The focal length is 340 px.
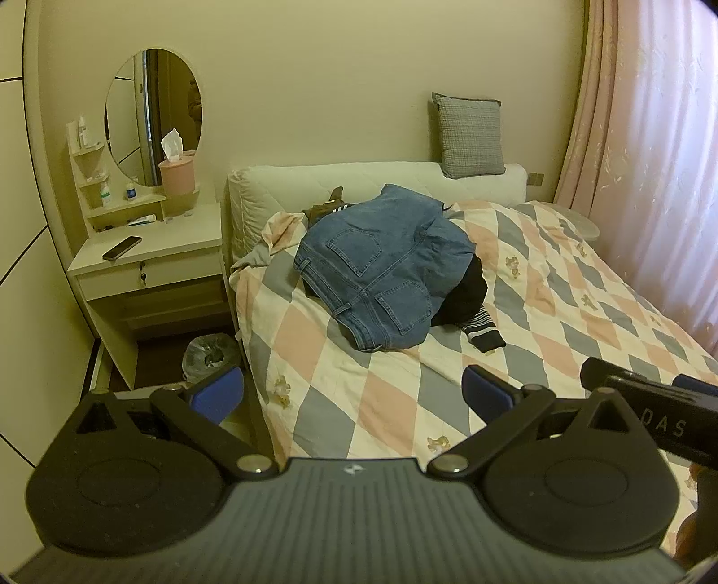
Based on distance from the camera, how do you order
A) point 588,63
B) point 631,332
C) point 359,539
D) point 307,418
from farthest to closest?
point 588,63
point 631,332
point 307,418
point 359,539

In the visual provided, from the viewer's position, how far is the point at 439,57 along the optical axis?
1.270 metres

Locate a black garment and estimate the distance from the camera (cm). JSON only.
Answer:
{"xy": [467, 288], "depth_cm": 88.6}

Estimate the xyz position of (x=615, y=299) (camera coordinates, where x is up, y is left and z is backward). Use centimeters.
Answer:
(-4.8, -101.2, -99.7)

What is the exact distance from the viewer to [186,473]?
5.3 centimetres

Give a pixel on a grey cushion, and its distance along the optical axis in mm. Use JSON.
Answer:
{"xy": [469, 135], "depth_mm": 1429}

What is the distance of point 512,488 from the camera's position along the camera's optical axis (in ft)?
0.161

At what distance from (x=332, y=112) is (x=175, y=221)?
780mm

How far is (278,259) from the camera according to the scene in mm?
1004

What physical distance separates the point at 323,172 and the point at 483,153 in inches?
32.59

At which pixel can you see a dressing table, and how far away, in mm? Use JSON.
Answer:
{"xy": [148, 252], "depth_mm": 979}

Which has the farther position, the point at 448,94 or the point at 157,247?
the point at 448,94

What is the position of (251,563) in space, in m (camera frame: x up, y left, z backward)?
(-0.041, 0.015, -0.036)

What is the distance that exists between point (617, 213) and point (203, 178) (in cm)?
226.1

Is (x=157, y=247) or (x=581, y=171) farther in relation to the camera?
(x=581, y=171)

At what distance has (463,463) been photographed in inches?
2.36

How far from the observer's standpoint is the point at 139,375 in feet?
4.410

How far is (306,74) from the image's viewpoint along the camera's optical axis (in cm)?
114.6

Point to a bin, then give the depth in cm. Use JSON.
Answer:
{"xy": [209, 355], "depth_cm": 137.4}

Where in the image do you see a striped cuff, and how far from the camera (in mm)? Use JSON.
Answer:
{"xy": [483, 333], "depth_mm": 890}

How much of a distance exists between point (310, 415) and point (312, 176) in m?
0.932

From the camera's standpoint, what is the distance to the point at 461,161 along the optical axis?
4.806 ft
